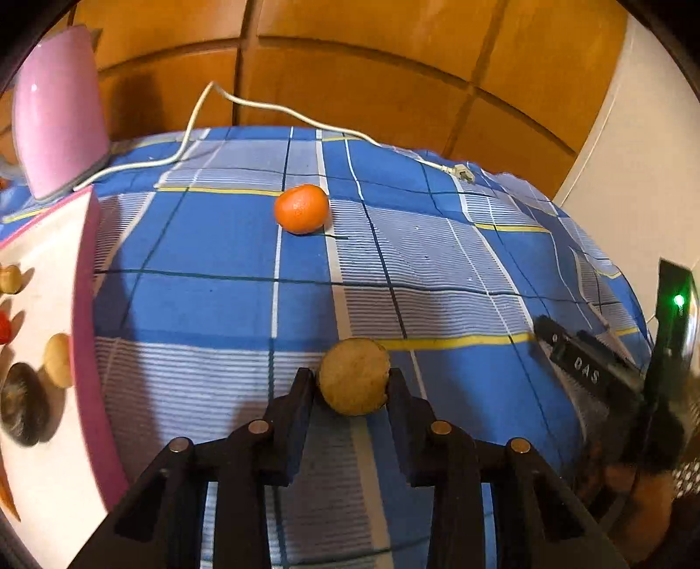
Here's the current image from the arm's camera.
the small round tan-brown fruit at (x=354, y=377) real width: 1.2 in
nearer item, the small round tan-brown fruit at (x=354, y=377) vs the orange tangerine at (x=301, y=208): The small round tan-brown fruit
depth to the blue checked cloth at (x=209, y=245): 6.7 in
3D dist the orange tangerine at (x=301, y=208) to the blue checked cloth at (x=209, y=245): 2.8 in
